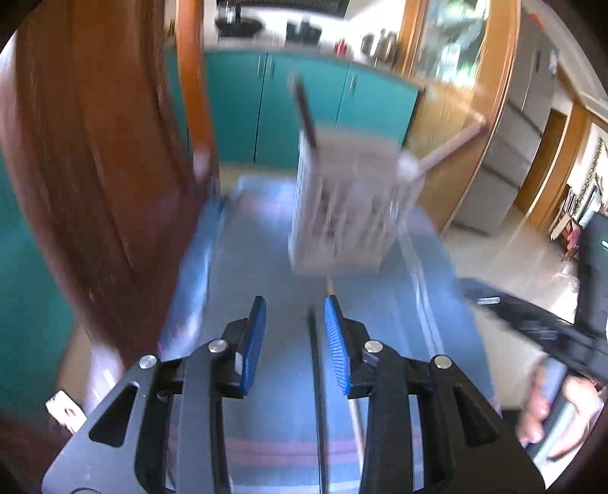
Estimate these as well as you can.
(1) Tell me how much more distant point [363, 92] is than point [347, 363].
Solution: Around 93.9 centimetres deeper.
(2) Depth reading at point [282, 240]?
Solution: It's 34.3 centimetres away.
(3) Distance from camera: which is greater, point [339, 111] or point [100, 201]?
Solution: It's point [339, 111].
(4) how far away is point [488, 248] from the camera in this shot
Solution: About 130.4 centimetres.
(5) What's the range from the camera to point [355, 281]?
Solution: Around 31.1 centimetres.
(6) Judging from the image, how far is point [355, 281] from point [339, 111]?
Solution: I'd say 110.9 centimetres.
